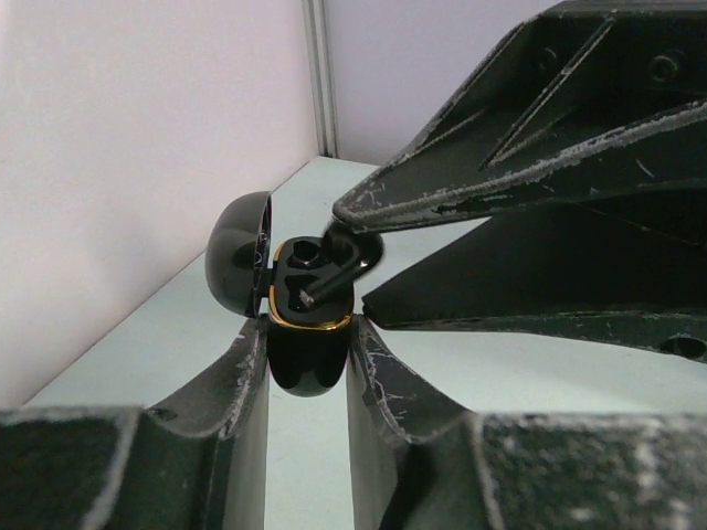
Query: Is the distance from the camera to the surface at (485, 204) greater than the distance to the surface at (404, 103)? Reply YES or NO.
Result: NO.
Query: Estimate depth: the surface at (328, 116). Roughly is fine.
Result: Approximately 877 mm.
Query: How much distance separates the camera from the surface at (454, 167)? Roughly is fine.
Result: Approximately 117 mm.
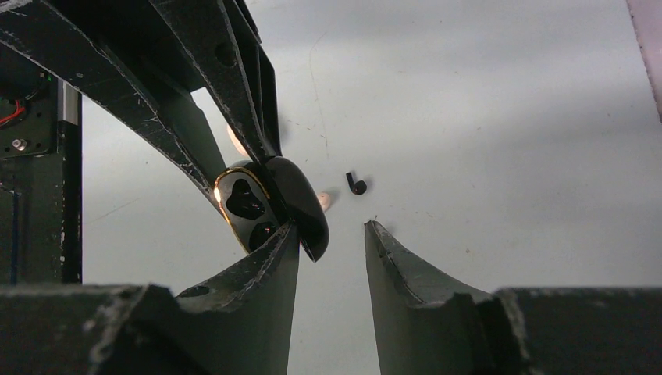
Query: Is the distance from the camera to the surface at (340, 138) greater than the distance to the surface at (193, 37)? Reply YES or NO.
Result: YES.
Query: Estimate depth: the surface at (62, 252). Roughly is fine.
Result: Approximately 401 mm.
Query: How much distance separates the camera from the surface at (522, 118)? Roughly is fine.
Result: Approximately 400 mm.
